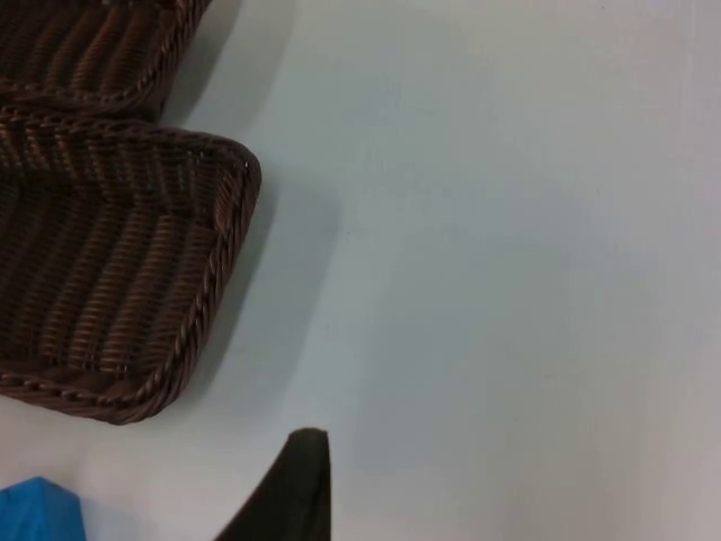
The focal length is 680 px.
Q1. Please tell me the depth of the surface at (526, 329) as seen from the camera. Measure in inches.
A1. The depth is 17.3 in.

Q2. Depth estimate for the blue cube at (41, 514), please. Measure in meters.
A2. Close to 0.354 m.

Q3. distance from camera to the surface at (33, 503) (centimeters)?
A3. The surface at (33, 503) sits about 35.6 cm away.

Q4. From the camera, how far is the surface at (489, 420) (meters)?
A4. Roughly 0.412 m.

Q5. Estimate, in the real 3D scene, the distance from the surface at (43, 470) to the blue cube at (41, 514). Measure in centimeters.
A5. Somewhere around 6.5 cm.

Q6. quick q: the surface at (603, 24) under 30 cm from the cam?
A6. No

